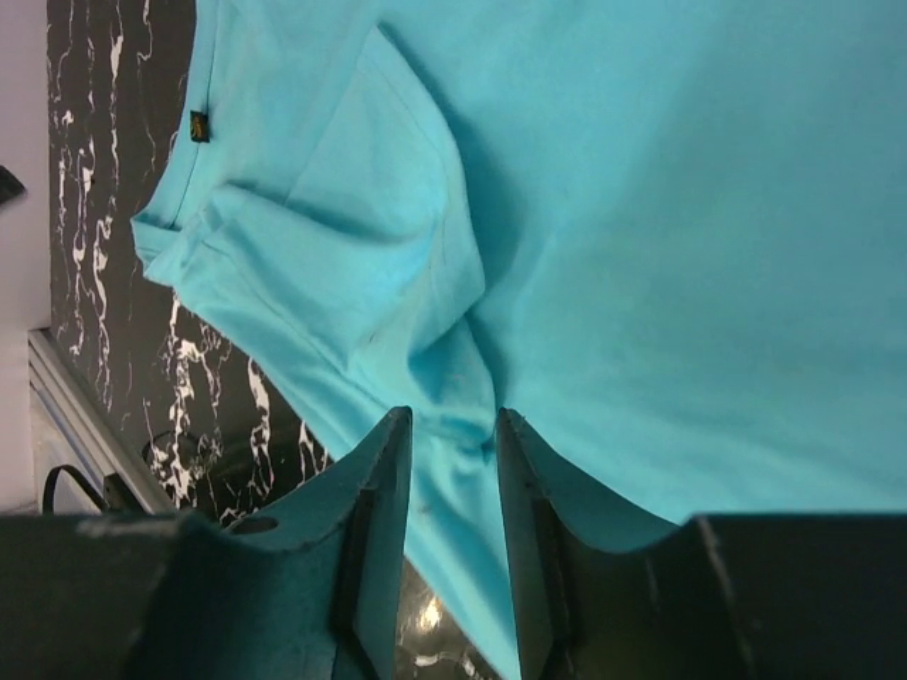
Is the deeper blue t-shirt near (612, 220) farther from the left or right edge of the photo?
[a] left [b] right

a

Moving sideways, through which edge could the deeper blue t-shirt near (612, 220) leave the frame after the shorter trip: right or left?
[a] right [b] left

a

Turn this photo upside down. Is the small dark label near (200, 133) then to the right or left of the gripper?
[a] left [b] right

b

